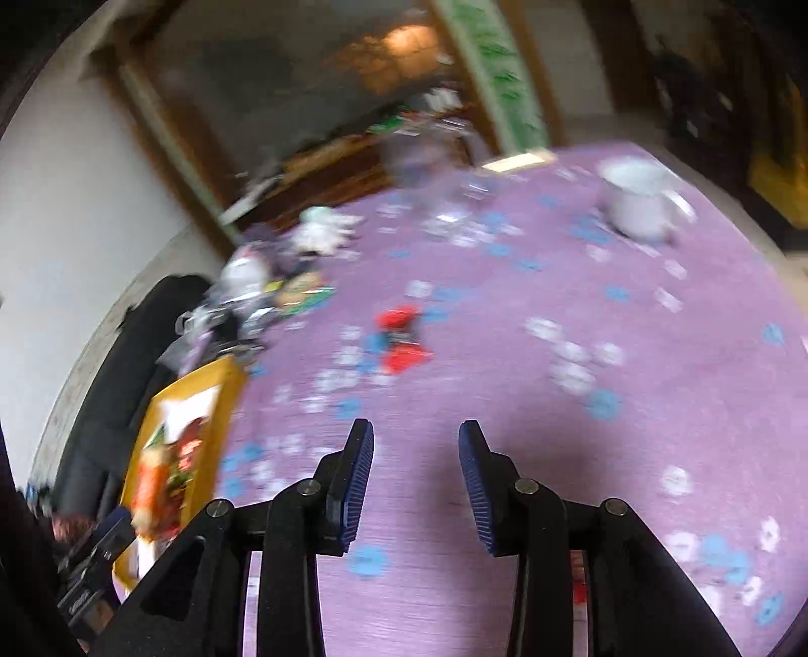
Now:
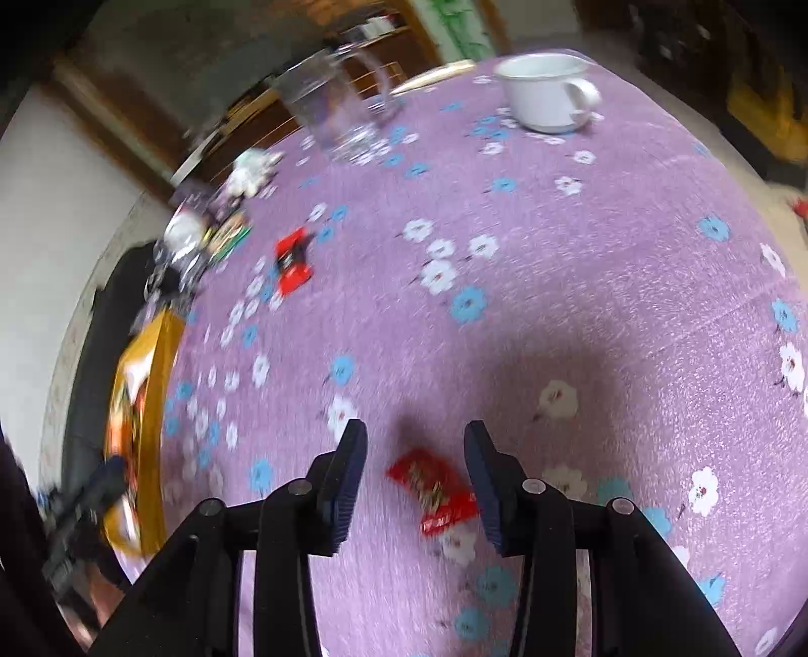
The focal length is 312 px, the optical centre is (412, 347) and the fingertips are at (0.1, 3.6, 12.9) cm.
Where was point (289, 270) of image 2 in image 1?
[400, 347]
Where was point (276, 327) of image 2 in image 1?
[388, 405]
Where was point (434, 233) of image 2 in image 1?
[559, 333]
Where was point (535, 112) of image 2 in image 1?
[634, 222]
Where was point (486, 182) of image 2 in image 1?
[600, 289]
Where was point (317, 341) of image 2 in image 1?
[446, 428]
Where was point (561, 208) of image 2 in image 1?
[667, 321]
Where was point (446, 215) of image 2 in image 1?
[567, 317]
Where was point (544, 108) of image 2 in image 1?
[643, 220]
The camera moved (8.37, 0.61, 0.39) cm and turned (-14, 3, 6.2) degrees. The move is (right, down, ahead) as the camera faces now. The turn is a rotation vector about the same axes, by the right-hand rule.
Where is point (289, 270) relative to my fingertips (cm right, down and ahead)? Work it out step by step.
Match in image 1: (400, 347)
Lens distortion: too large to triangulate
Depth ≈ 25.5 cm
Right of the camera ≈ -10.9 cm
Down from the camera ≈ -6.9 cm
Offset = (right, down, depth) - fingertips = (-10.9, -6.9, 25.5) - (0.1, 3.6, 12.9) = (-11.0, -10.5, 12.6) cm
Between the fingers? no
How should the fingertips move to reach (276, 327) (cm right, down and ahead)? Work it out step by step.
Match in image 1: (388, 405)
Lens distortion: too large to triangulate
Depth ≈ 24.5 cm
Right of the camera ≈ -11.4 cm
Down from the camera ≈ -1.7 cm
Offset = (right, down, depth) - fingertips = (-11.4, -1.7, 24.5) - (0.1, 3.6, 12.9) = (-11.5, -5.3, 11.6) cm
Between the fingers? no
